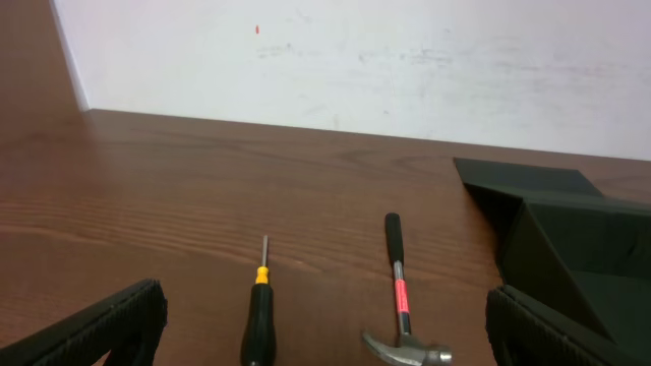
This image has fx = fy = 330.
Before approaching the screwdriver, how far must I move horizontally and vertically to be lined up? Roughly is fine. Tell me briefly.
Slide 5 centimetres left and 14 centimetres down.
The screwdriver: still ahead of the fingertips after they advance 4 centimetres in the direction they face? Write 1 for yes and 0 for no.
1
